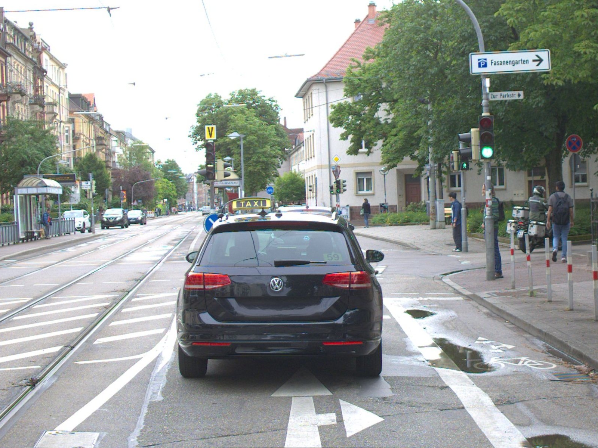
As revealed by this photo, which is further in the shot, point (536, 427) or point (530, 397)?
point (530, 397)

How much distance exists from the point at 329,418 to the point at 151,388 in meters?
2.15

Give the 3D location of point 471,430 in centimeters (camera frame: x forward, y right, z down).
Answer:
(905, 122, 145)

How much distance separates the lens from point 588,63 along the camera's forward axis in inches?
1252

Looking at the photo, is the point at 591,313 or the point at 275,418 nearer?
the point at 275,418

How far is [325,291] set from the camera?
33.2 feet

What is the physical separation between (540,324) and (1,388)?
7.35m

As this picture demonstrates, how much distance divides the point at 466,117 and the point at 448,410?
3508cm

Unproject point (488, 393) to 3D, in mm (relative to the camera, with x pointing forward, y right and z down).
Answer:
(10766, 1593, 1416)

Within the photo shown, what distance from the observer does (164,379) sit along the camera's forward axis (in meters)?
11.5

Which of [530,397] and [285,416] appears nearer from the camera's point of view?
[285,416]

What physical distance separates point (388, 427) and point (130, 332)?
711 cm

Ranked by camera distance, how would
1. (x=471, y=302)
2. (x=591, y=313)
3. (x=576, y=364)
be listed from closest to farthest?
1. (x=576, y=364)
2. (x=591, y=313)
3. (x=471, y=302)

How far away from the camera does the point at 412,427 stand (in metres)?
8.98

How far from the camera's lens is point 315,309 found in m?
9.95

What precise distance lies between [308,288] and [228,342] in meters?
0.76

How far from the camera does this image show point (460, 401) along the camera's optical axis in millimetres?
10157

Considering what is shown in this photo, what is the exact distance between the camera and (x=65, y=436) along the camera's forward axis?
8654 millimetres

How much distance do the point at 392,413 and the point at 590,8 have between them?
74.8 ft

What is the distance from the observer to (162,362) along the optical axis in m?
12.7

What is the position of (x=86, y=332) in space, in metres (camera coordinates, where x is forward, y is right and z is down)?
(15.61, -2.58, 1.32)

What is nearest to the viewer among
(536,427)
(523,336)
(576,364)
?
(536,427)

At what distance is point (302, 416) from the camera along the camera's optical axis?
9467 mm
